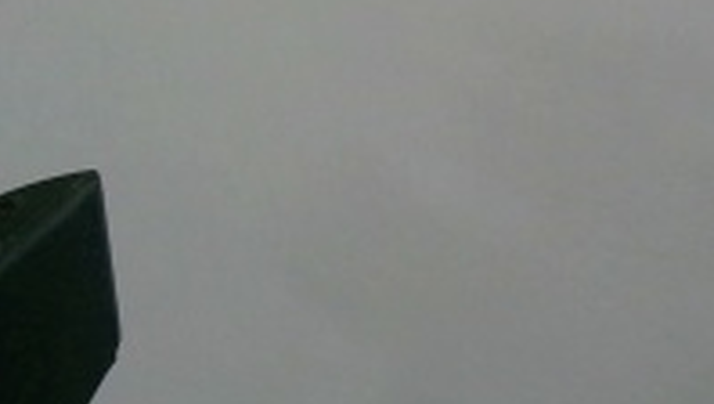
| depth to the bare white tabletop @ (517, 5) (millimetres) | 258 |
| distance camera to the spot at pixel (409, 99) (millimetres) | 249 |
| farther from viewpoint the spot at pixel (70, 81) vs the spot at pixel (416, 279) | spot at pixel (70, 81) |
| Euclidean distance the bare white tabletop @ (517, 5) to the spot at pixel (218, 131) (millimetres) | 108 |
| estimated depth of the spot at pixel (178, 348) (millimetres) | 225 |
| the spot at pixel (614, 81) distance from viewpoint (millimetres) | 234 |
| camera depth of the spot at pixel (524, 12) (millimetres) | 255 |
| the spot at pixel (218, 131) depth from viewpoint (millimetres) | 261 |
